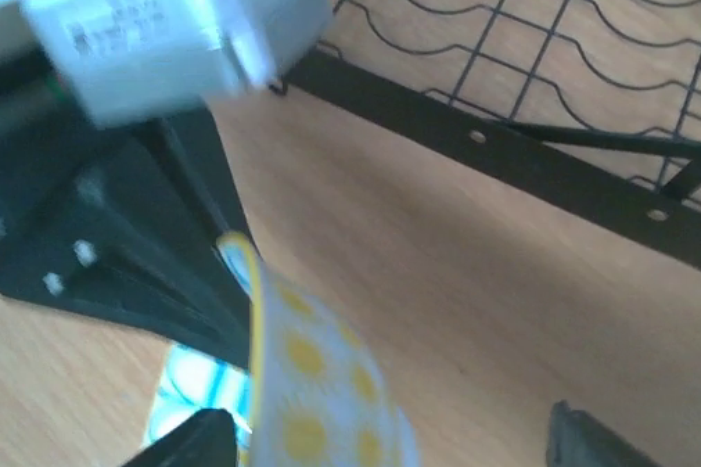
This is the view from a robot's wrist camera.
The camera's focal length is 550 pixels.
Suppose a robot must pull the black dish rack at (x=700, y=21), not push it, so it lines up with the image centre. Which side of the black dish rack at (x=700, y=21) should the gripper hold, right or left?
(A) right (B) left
(B)
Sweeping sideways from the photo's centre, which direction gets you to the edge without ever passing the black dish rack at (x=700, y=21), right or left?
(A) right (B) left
(B)
